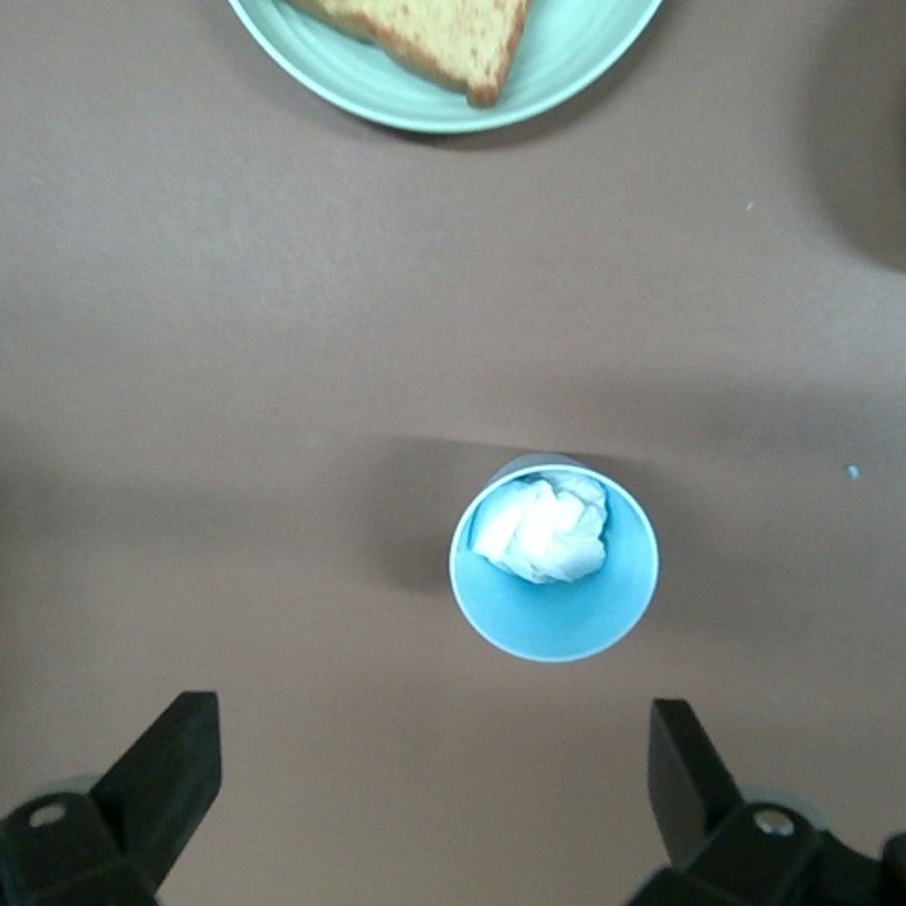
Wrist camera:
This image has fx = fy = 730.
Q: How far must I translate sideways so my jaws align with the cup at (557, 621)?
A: right: 41mm
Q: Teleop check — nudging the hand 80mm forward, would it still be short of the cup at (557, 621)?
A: yes
